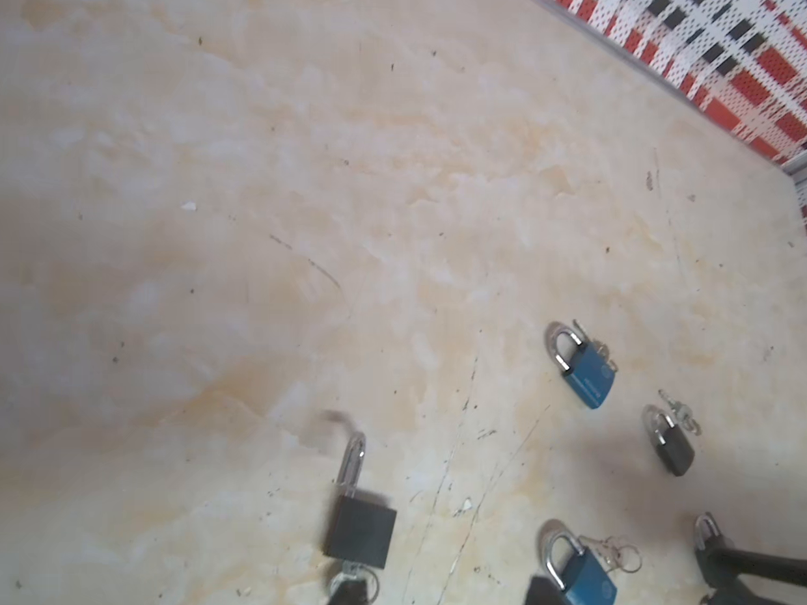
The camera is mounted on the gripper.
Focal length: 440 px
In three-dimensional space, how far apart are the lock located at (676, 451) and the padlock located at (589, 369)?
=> 0.113 m
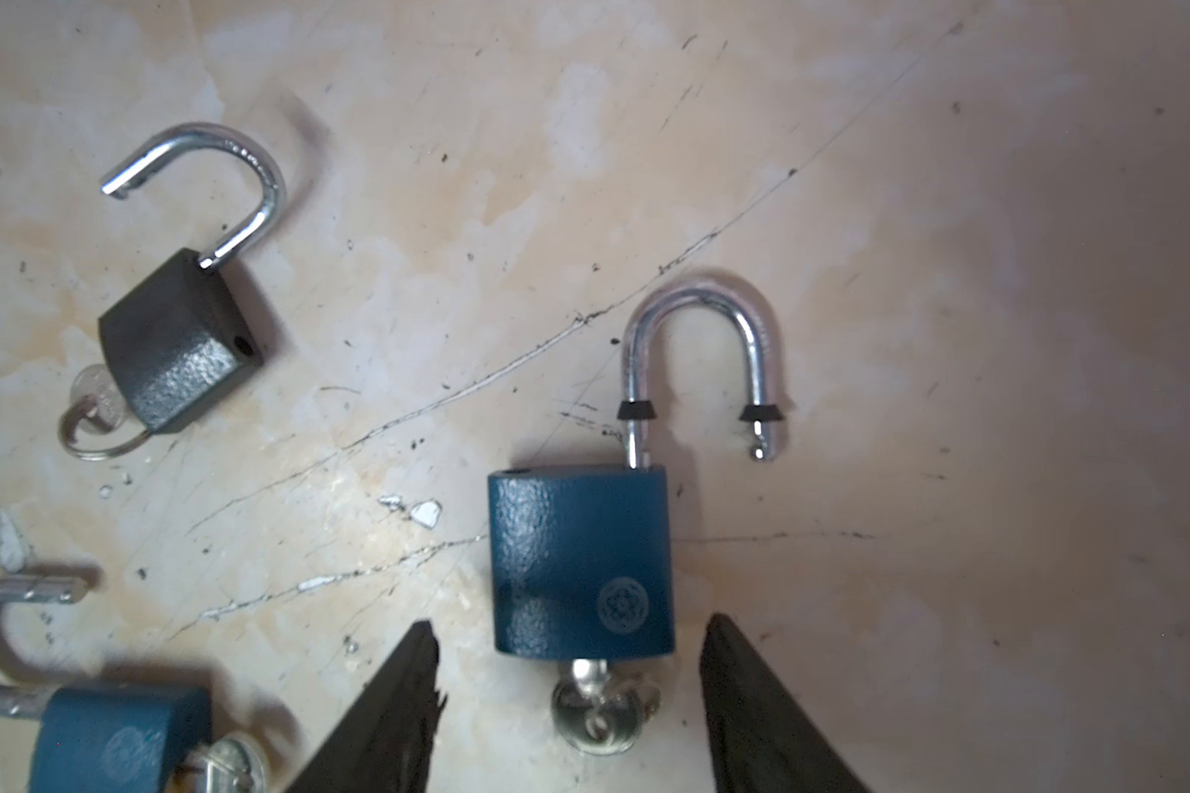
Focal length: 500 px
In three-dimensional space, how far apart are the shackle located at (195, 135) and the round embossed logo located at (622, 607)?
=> 0.124 m
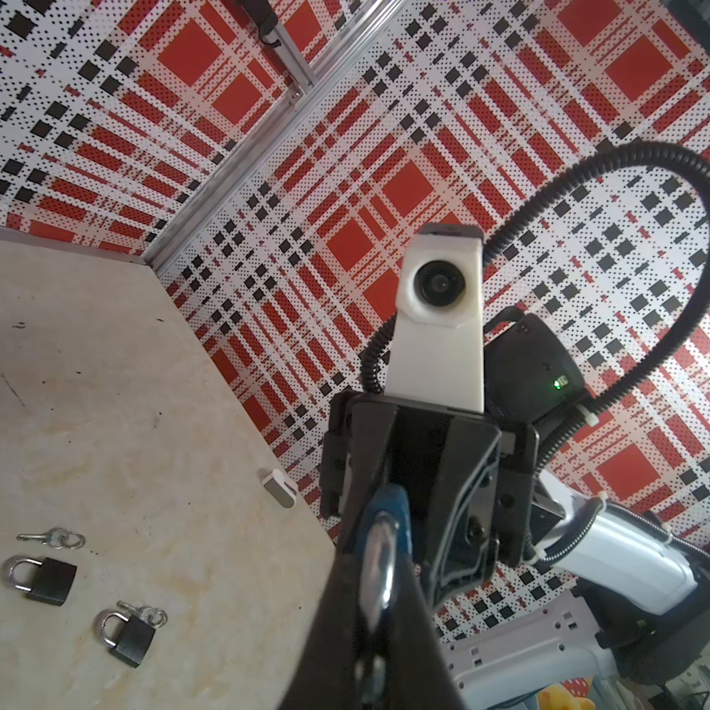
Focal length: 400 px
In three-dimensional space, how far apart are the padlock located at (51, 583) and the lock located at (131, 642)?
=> 0.087 m
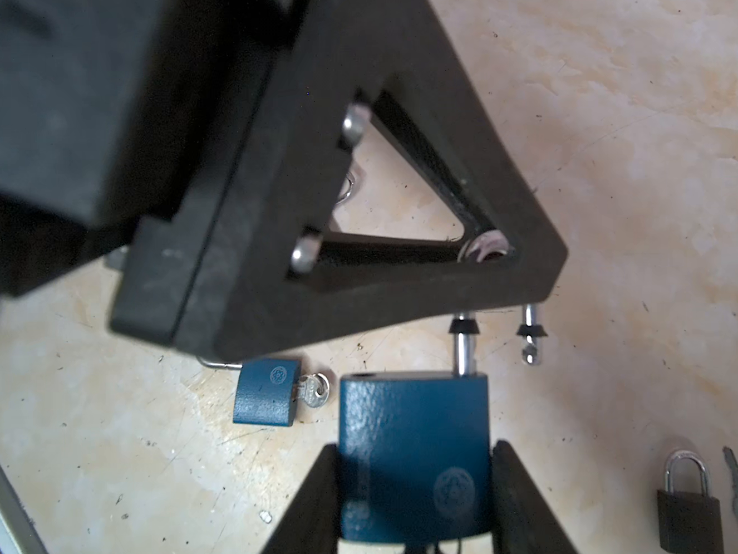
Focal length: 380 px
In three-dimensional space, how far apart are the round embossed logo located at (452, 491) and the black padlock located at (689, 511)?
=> 0.214 m
